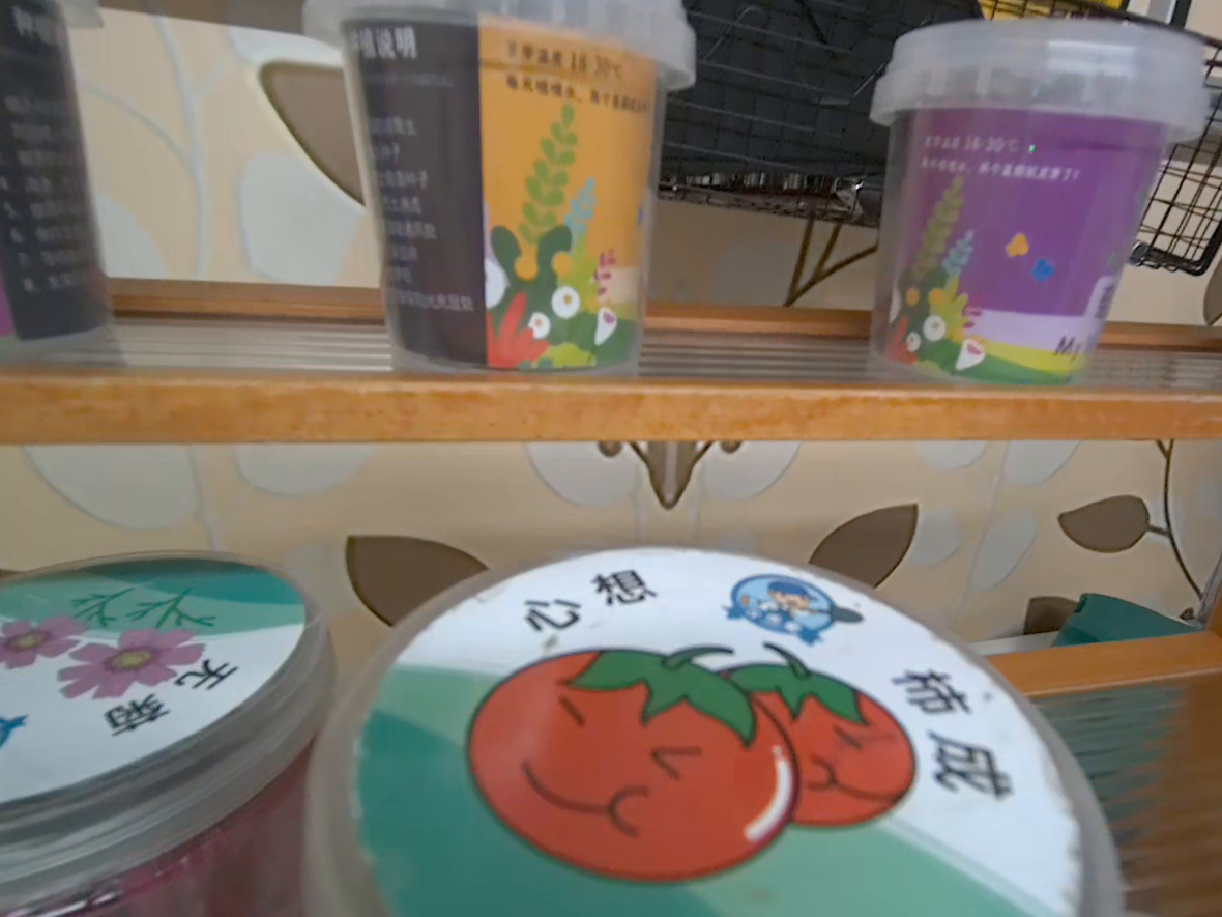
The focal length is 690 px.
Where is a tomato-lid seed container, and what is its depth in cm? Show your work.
Position in the image: (711, 856)
Opposite edges: (309, 842), (1110, 842)
Size in the image = 1110 - 309 = 801 px
Physical size ~ 7.6 cm
Depth = focal length * physical size / size in the image = 690 * 7.6 / 801 = 6.5 cm
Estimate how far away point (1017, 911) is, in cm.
6.1
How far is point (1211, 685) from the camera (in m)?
0.311
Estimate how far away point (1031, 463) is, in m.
0.592
